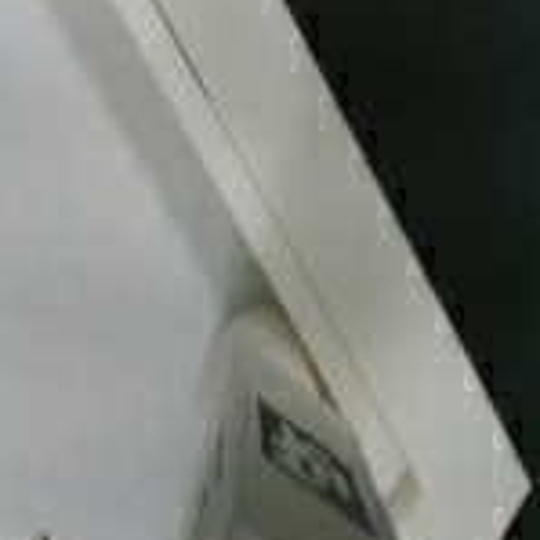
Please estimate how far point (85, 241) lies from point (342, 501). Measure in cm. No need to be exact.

9 cm

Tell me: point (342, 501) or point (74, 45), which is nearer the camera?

Point (342, 501)

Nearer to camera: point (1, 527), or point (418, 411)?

Point (418, 411)

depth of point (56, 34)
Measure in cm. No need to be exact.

15 cm

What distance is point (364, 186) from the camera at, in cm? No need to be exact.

13 cm

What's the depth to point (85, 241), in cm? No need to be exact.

15 cm

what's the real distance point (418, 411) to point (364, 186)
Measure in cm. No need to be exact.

3 cm

